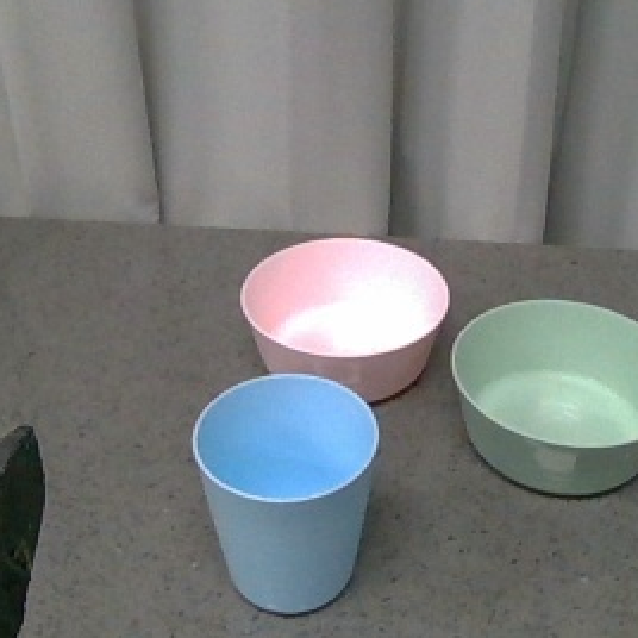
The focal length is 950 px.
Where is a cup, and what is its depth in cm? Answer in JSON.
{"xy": [282, 443], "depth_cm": 43.7}
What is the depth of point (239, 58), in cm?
63.5
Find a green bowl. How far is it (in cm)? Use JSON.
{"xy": [574, 393], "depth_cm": 53.3}
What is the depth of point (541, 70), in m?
0.626
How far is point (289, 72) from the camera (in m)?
0.635
